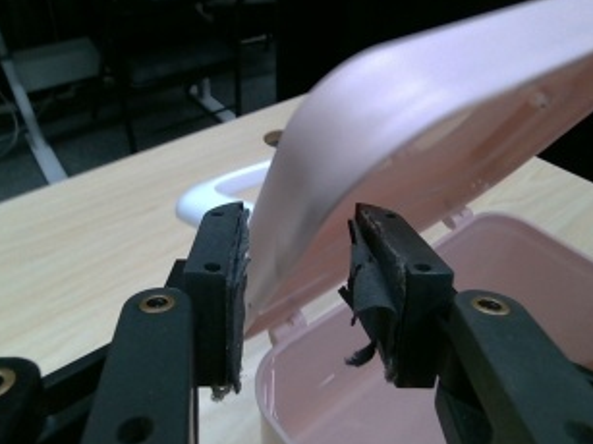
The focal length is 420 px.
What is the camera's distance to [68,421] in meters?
0.058

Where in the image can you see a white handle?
(213, 194)

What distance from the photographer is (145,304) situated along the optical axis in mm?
68

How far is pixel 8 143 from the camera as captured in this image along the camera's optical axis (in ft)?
5.335

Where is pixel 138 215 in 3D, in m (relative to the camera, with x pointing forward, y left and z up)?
(0.458, 0.178, 0.008)

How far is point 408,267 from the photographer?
0.077 metres

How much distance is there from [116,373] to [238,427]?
0.278 meters

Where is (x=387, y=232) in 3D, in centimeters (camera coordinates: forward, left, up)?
(9.3, -2.0, -0.2)

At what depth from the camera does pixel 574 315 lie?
0.285 metres

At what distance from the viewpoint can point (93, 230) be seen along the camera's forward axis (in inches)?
17.12

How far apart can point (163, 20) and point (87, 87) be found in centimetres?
86.9

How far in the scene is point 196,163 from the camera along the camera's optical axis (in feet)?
1.764

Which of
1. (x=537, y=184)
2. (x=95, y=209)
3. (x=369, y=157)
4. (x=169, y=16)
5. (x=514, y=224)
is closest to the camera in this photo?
(x=369, y=157)

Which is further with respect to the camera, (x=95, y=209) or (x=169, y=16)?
(x=169, y=16)

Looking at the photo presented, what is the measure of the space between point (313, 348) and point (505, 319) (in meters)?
0.177

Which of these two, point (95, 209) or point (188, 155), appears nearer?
point (95, 209)

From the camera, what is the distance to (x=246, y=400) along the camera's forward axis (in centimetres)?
31.4

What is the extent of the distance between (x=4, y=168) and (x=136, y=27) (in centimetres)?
80.3
